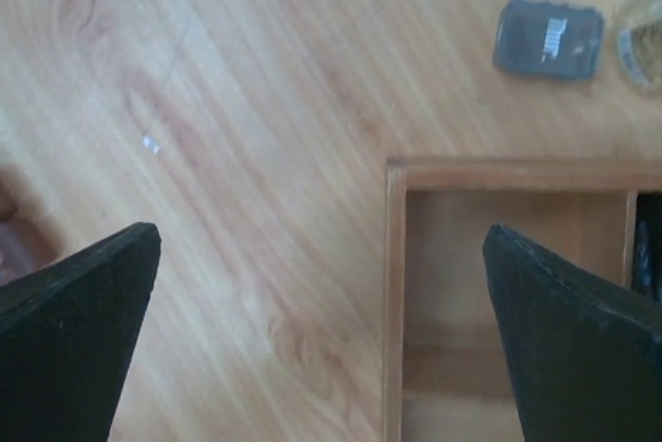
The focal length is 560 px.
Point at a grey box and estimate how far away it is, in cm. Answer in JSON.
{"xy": [549, 39], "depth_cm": 21.7}
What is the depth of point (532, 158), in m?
0.246
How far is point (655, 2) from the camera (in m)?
0.202
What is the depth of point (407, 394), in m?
0.210
